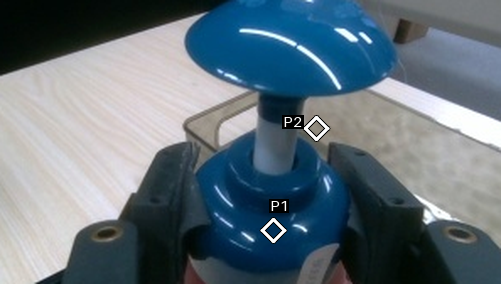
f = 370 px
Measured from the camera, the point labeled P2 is 38.6 centimeters away.
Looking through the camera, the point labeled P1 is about 7.7 centimeters away.
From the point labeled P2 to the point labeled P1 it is 31.7 centimeters.
